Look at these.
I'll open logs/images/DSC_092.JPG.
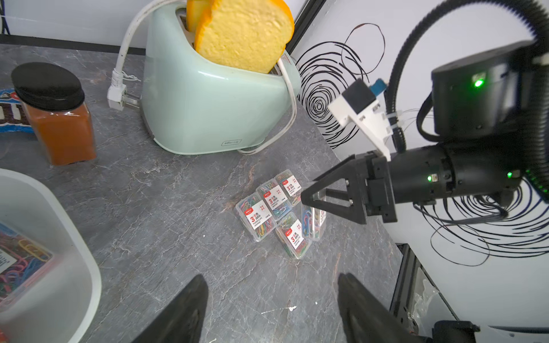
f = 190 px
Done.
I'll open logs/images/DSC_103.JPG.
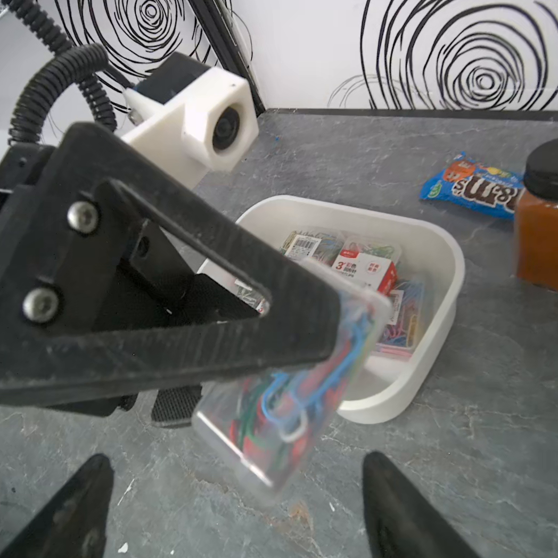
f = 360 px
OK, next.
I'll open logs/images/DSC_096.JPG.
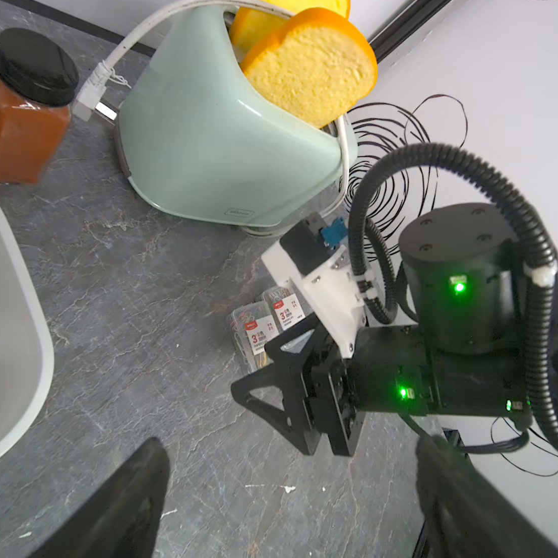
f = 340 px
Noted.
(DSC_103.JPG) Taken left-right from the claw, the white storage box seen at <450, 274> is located 0.162 m to the right.
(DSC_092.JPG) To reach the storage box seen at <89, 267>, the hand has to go left.
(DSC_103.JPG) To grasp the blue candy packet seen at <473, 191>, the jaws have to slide right.
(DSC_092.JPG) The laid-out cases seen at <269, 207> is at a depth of 0.353 m.
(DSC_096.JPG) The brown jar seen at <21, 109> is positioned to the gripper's left.
